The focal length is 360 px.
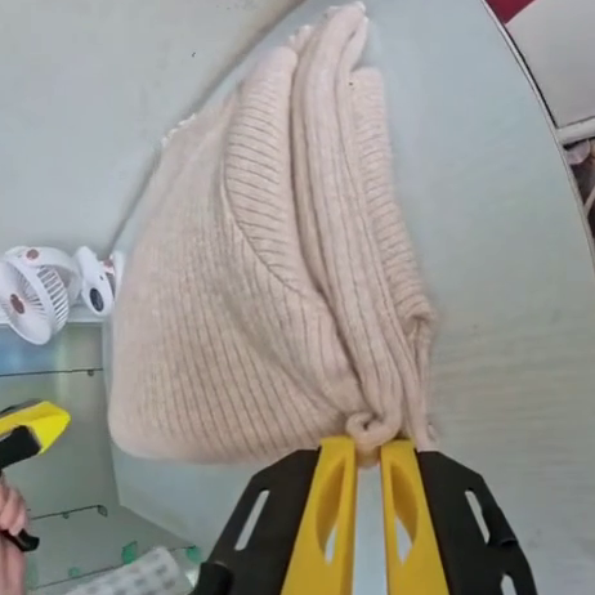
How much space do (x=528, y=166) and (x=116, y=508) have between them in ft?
2.99

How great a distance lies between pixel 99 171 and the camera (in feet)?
1.75

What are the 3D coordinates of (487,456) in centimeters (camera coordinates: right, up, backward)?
(8.3, -6.5, -13.2)

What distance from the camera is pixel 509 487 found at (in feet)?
0.40

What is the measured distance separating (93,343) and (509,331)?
86.9 cm

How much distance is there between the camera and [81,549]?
0.61m

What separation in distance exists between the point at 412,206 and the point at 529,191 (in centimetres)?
6.0

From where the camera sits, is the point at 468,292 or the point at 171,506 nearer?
the point at 468,292

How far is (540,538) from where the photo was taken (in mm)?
104

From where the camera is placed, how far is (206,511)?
0.32m

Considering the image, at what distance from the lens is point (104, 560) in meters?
0.62

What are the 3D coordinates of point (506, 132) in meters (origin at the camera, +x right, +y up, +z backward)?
(0.091, 0.086, -0.152)

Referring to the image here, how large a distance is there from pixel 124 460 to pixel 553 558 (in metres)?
0.70

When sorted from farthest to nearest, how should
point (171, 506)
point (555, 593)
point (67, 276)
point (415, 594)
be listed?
1. point (67, 276)
2. point (171, 506)
3. point (555, 593)
4. point (415, 594)

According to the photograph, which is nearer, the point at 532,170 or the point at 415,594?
the point at 415,594

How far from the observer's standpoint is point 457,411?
0.484 ft

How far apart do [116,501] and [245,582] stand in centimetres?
84.7

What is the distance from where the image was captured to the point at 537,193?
0.14 m

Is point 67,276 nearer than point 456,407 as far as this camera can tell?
No

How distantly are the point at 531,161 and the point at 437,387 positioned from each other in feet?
0.37

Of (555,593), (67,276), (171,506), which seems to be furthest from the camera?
(67,276)

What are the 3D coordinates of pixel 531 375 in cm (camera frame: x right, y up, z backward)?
(9.4, -2.6, -12.5)

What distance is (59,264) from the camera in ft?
1.79
